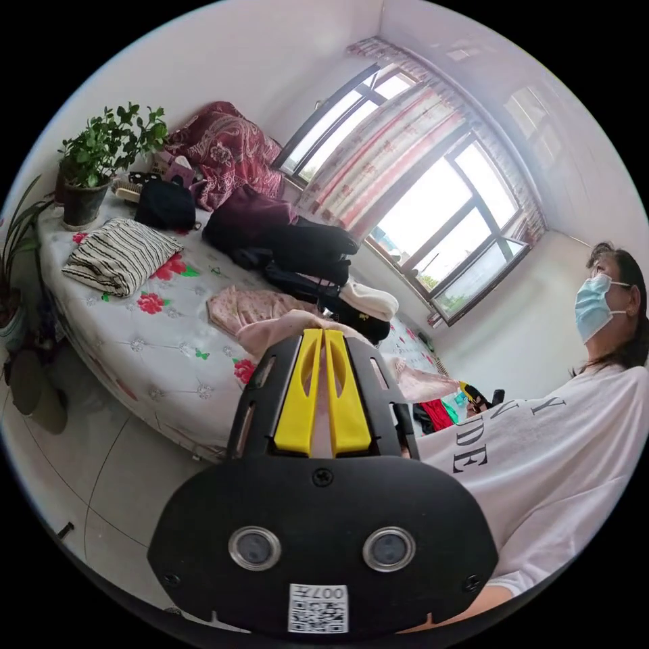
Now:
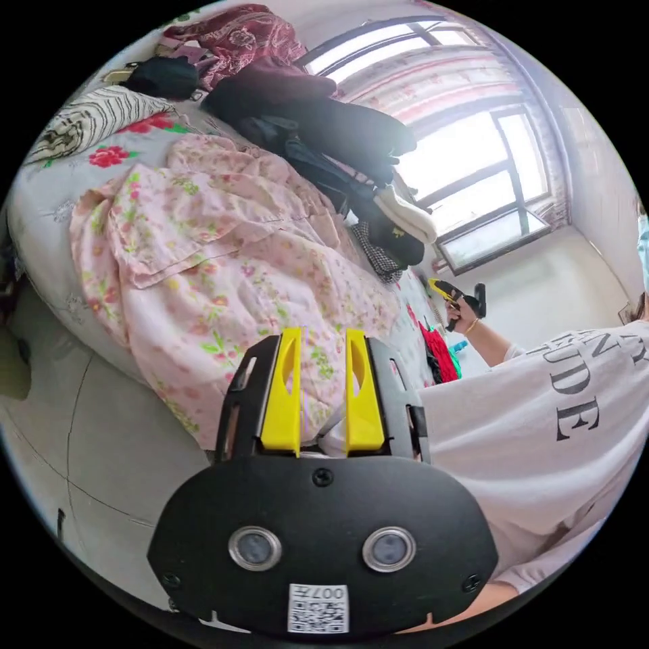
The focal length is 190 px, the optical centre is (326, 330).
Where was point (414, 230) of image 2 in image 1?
[374, 312]
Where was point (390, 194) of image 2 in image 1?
[349, 289]
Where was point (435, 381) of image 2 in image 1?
[425, 433]
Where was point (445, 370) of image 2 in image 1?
[438, 421]
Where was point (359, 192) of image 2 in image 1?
[326, 293]
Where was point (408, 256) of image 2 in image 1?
[377, 333]
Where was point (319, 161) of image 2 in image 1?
[291, 278]
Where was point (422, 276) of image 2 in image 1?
[422, 333]
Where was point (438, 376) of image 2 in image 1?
[429, 429]
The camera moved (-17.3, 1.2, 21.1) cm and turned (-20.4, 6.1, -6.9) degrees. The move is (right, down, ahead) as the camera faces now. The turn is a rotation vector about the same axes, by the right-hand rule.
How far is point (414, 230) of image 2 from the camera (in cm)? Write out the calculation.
Same point in image 1: (374, 312)
Lens distortion: too large to triangulate
Depth ≈ 63.3 cm
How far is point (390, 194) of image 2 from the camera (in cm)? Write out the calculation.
Same point in image 1: (349, 289)
Lens distortion: too large to triangulate
Depth ≈ 56.9 cm
